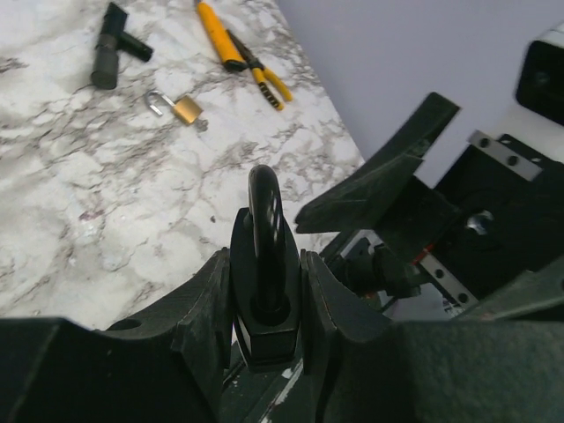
[INFO] camera depth of point (x=515, y=297): 5.9 inches
[INFO] closer to camera (point (x=517, y=203) vs point (x=216, y=132)): Point (x=517, y=203)
[INFO] point (x=406, y=76) vs point (x=268, y=340) nearer: Point (x=268, y=340)
[INFO] deeper of point (x=473, y=55) and point (x=241, y=226): Point (x=473, y=55)
[INFO] point (x=515, y=297) / point (x=268, y=340) distance: 4.5 inches
